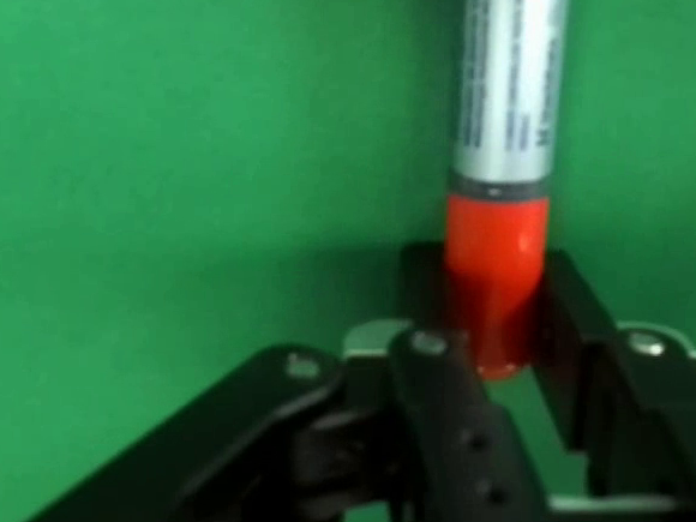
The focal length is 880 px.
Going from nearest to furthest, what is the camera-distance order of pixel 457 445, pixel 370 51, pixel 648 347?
pixel 457 445, pixel 648 347, pixel 370 51

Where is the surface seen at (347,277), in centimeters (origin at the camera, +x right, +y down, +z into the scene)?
(0.0, 0.3, 16.7)

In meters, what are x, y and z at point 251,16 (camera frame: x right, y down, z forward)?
(-0.016, -0.042, 0.147)

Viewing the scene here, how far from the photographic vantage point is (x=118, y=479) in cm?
9.9

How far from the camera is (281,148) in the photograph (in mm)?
156

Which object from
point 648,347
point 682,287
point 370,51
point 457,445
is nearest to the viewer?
point 457,445

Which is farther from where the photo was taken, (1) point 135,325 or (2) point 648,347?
(1) point 135,325

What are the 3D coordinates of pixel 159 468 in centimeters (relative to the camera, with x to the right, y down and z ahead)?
(-2.1, 2.3, 10.1)

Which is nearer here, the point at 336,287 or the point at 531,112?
the point at 531,112

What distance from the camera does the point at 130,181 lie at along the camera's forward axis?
15.8 centimetres

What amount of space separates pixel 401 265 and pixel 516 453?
0.069 m

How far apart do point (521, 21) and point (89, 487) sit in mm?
92

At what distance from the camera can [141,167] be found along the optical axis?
0.157 m

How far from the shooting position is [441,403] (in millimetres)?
107

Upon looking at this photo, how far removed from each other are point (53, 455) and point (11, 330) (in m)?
0.029

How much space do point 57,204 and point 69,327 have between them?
2.5cm

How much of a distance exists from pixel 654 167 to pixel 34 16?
0.112 m

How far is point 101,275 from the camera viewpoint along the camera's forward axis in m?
0.165

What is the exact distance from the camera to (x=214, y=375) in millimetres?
174

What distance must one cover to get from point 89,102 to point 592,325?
92 millimetres

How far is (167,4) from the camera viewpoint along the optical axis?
5.73 inches

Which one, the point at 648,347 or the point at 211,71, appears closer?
the point at 648,347

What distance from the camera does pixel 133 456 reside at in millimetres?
103
